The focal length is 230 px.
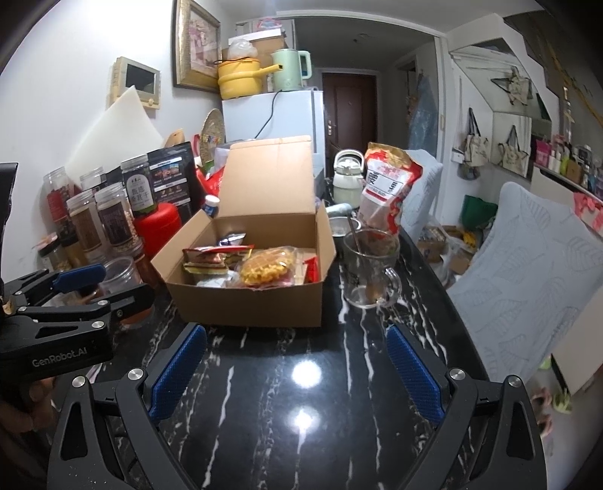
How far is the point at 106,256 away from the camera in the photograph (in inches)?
12.84

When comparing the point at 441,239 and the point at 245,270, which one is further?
the point at 441,239

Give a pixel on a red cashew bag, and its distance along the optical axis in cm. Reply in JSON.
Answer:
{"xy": [388, 189], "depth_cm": 42.9}

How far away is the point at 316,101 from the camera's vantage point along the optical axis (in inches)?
36.98

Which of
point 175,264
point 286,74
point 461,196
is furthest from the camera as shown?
point 461,196

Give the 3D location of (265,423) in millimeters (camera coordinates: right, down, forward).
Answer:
(-36, 190, 214)

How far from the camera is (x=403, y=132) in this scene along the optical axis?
2.585 meters

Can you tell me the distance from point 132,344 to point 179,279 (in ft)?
0.484

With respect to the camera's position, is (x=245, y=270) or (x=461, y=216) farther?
(x=461, y=216)

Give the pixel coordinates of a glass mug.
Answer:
(371, 271)

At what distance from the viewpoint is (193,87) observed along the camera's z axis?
0.746m

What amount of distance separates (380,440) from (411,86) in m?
3.370

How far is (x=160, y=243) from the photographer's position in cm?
39.9

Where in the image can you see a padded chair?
(528, 264)

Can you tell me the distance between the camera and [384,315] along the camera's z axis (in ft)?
1.140

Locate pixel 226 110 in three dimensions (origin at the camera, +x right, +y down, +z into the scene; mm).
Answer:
(-355, -744, 969)

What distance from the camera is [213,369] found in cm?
27.8

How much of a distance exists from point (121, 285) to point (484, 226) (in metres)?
2.315

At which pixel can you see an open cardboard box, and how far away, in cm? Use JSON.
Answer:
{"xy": [249, 309], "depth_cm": 31.5}

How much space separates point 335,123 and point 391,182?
11.822ft

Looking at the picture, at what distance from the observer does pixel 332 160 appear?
1248 millimetres
